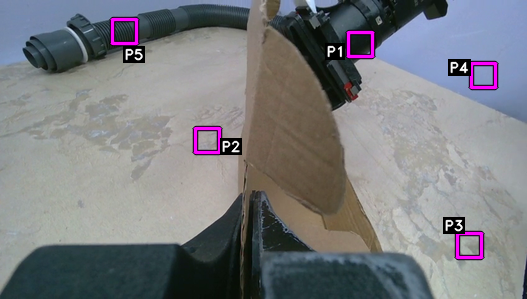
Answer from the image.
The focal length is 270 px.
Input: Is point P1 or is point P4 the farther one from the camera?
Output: Point P4
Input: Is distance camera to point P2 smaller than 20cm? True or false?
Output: False
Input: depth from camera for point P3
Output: 28.9cm
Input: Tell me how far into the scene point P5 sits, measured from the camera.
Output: 47.7cm
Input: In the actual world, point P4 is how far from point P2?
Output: 58.0cm
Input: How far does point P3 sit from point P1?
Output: 24.6cm
